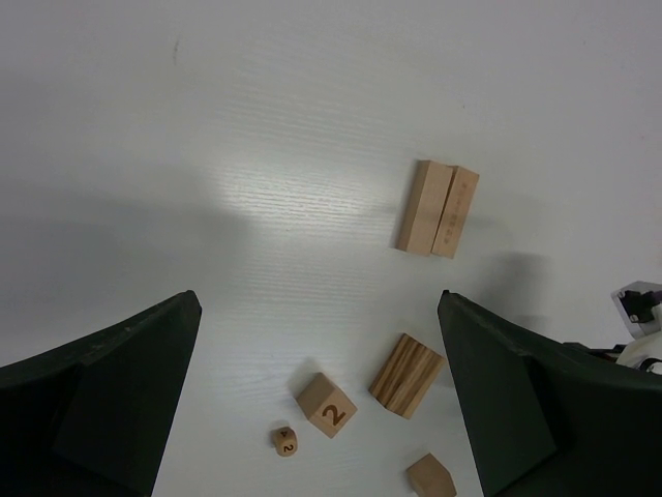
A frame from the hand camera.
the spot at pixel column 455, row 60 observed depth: 0.327 metres
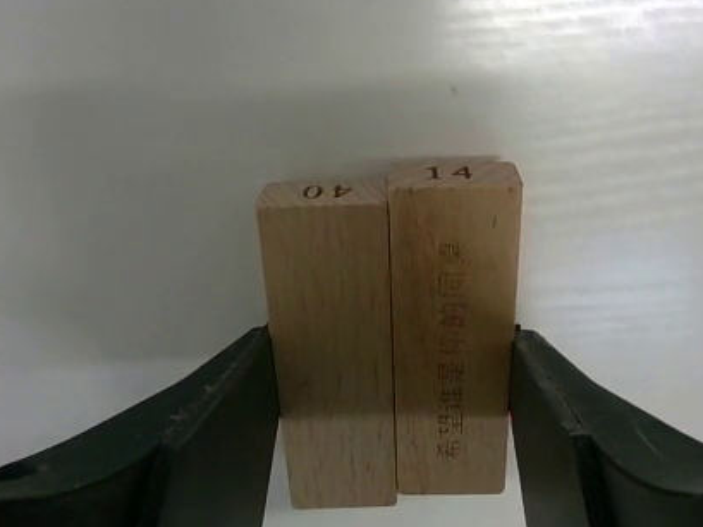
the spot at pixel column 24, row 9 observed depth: 0.129 metres
